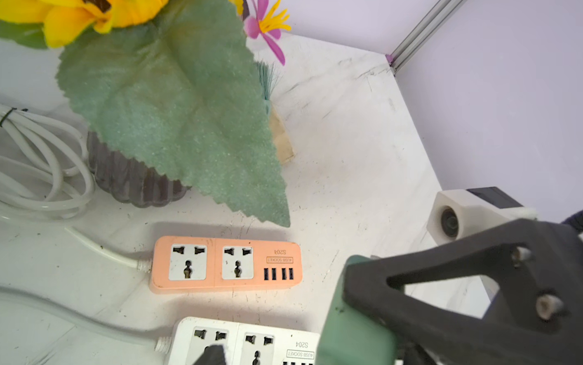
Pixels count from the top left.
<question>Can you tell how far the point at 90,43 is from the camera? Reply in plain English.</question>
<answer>Somewhere near 11.9 centimetres.</answer>
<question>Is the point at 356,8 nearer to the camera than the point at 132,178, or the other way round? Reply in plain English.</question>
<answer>That's the point at 132,178.</answer>
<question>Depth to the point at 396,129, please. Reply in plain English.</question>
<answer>The camera is 60.2 centimetres from the point at 396,129.</answer>
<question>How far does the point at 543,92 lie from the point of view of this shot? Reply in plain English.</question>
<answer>Depth: 47.2 centimetres.</answer>
